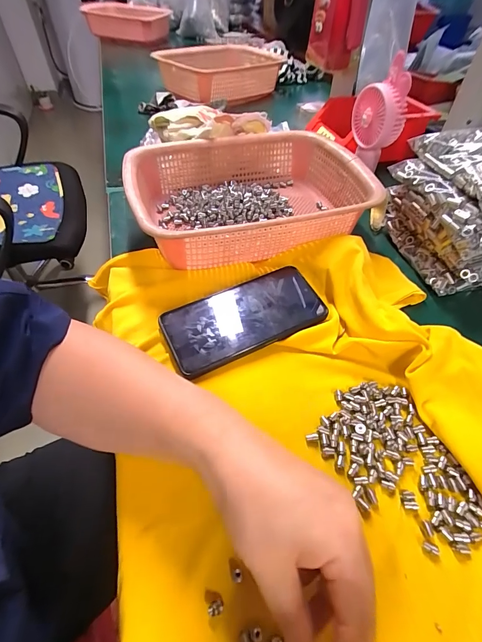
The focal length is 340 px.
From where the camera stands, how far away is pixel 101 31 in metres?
1.197

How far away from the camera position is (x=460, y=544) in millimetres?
235

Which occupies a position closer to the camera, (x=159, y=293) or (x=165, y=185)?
(x=159, y=293)

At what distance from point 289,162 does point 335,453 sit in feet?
1.437

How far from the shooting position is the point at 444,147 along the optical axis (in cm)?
36.7

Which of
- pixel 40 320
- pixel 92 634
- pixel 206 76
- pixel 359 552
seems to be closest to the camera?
pixel 359 552

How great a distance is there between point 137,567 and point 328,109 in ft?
2.315

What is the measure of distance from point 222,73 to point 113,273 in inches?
22.56

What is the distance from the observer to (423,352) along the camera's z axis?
0.301 metres

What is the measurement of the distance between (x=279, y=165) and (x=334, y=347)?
33.4 centimetres

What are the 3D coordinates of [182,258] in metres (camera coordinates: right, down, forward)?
(-0.065, -0.069, 0.377)

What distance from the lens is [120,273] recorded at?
39.8 cm

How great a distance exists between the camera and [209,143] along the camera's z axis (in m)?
0.479

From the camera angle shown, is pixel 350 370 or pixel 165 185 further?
pixel 165 185

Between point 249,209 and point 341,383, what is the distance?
0.824 feet

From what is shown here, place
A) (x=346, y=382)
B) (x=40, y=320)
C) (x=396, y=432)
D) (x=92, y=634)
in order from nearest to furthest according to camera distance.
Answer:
(x=40, y=320)
(x=396, y=432)
(x=346, y=382)
(x=92, y=634)

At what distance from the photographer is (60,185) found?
113.7 centimetres

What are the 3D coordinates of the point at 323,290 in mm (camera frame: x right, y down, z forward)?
(94, -35, 384)

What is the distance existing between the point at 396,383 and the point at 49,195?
1181 millimetres

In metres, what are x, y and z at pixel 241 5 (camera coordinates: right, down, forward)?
(0.003, -1.281, 1.370)

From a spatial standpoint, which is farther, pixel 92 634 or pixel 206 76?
pixel 206 76

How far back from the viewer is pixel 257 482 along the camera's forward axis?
7.00 inches

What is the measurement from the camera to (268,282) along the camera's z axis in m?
0.371
